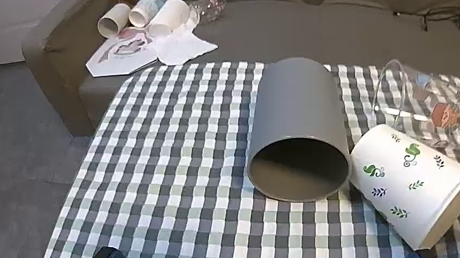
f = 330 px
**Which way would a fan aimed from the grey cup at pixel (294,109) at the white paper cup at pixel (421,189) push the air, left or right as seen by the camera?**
Right

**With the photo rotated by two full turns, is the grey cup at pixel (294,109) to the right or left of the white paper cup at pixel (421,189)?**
Left

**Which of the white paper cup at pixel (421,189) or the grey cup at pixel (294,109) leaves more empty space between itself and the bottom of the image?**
The grey cup

